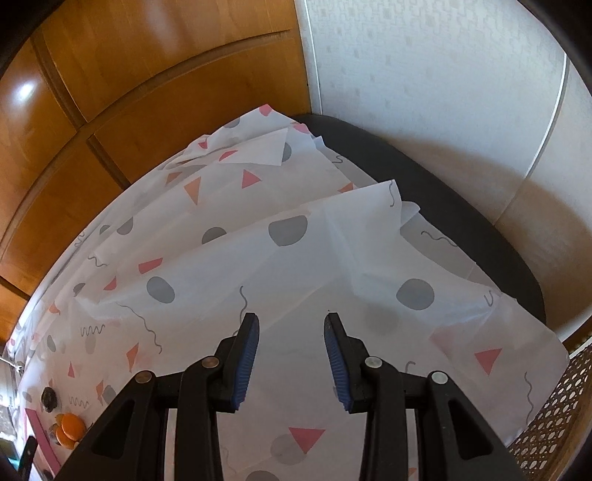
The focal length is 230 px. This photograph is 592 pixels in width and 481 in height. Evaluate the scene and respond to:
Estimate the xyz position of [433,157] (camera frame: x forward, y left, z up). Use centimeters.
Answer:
(25.6, -20.4, 14.4)

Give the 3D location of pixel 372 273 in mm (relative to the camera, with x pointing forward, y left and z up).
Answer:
(163, -61, -12)

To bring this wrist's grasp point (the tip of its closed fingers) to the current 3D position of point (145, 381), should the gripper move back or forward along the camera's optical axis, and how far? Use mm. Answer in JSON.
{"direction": "back", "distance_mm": 68}

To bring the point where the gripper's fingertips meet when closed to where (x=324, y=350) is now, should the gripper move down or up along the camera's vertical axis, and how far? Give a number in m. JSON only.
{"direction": "down", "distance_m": 0.038}

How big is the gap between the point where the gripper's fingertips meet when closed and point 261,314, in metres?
0.069

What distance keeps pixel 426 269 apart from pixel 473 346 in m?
0.087

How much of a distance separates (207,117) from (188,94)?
5.8 centimetres

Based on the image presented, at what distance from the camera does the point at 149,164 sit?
0.304 m

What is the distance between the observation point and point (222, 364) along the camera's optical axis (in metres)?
0.077

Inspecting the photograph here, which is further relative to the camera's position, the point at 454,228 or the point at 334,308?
the point at 454,228

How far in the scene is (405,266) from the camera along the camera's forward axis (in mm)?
166

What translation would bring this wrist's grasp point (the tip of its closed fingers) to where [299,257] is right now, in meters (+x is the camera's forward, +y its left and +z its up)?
(0.050, -0.005, 0.037)

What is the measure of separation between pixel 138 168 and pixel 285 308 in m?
0.332

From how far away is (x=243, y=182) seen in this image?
0.263m

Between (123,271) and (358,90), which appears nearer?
(123,271)

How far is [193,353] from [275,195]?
0.190 m

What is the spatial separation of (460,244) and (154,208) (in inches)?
14.26

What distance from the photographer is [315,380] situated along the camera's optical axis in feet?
0.531

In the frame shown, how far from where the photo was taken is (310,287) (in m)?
0.192

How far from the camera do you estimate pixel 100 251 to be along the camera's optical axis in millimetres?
228

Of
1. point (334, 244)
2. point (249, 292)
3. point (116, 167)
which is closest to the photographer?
point (334, 244)

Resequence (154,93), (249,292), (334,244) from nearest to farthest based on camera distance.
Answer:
(334,244) < (249,292) < (154,93)

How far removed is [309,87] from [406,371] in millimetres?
495

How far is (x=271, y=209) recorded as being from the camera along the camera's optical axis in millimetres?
252

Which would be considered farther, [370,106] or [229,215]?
[370,106]

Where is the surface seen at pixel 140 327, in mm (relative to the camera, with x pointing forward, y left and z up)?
(206, 168, -78)

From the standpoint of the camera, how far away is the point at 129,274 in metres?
0.233
